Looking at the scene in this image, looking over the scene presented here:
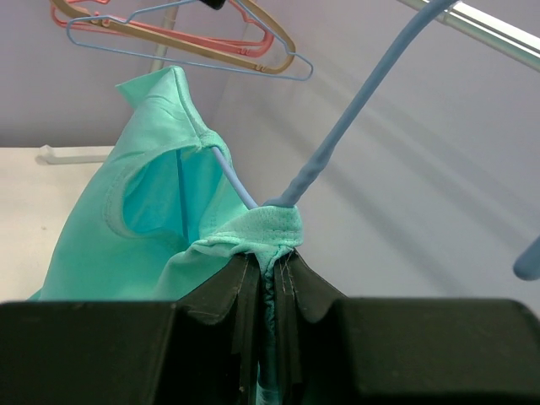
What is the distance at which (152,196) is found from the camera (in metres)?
0.200

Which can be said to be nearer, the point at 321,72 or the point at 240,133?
the point at 321,72

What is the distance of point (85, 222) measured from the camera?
0.197 meters

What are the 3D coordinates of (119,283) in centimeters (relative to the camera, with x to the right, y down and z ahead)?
(-8.9, 5.0, 20.0)

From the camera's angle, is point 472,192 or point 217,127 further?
point 217,127

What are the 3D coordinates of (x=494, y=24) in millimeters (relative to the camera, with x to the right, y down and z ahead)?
(183, -143, 264)

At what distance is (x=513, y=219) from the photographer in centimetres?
45.5

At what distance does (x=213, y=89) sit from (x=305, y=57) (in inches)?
11.03

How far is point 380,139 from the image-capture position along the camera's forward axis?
590 mm

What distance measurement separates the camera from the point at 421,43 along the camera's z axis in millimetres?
523

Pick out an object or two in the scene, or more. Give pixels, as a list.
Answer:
- hanger stem [354, 110]

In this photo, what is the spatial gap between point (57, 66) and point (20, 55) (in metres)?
0.058

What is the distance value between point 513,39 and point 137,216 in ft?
1.010

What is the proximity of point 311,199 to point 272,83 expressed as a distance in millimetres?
287

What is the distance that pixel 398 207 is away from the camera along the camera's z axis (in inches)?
22.66

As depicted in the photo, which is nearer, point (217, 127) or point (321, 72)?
point (321, 72)

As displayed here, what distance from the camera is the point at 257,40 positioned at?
2.505 feet

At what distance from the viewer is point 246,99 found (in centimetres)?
83.9
